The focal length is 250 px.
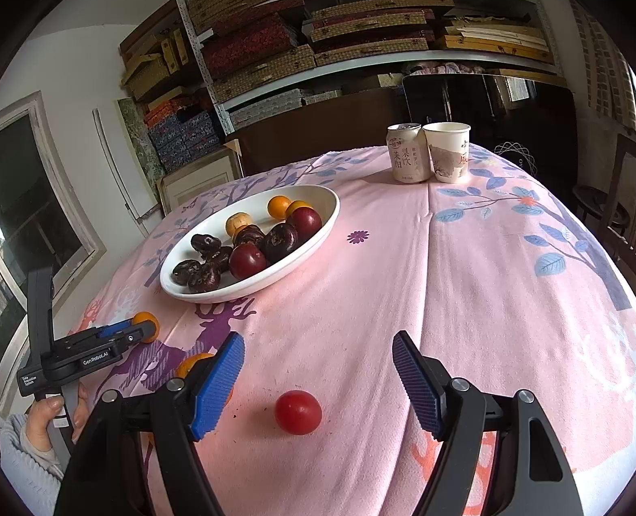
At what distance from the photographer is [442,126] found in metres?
0.317

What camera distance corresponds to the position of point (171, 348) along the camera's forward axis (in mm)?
223

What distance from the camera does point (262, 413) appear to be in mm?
146

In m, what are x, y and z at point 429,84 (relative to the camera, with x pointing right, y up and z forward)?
(0.461, 0.734, 0.778)

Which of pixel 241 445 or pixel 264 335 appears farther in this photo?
pixel 264 335

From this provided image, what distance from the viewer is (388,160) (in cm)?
46.8

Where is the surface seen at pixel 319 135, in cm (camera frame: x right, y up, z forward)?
(0.7, 58.9, 109.4)

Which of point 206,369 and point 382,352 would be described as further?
point 382,352

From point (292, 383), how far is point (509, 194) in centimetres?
32.9

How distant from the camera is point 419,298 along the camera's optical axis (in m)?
0.188

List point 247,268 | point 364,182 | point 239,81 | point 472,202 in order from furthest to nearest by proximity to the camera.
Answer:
point 239,81, point 364,182, point 472,202, point 247,268

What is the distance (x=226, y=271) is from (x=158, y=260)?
246 mm

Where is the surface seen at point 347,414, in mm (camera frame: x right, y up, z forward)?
(18, -97, 132)

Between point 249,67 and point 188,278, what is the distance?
117.1 centimetres

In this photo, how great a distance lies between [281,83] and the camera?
98.4 centimetres

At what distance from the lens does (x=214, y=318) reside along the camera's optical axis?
0.242m

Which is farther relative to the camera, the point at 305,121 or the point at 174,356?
the point at 305,121

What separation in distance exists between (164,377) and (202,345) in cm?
5.5

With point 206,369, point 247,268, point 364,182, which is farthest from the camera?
point 364,182

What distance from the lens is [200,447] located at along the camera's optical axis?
128 mm

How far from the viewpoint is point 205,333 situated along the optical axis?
22.9cm

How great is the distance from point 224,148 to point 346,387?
1320mm

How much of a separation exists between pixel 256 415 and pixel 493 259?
23.3 centimetres
